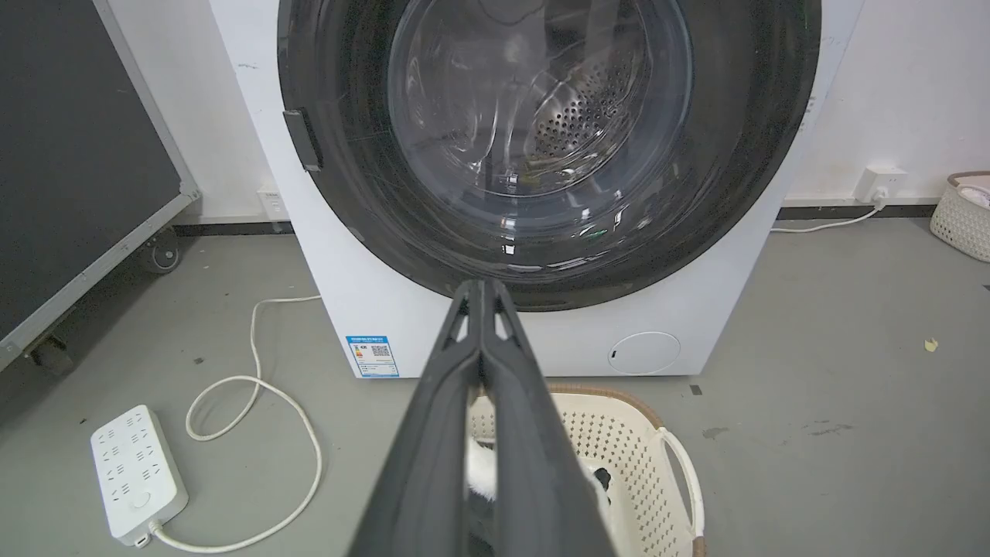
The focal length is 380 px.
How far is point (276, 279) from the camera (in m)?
0.969
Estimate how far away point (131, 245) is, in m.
0.866
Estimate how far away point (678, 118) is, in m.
0.394
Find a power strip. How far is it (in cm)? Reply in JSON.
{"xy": [142, 488], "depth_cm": 53.5}
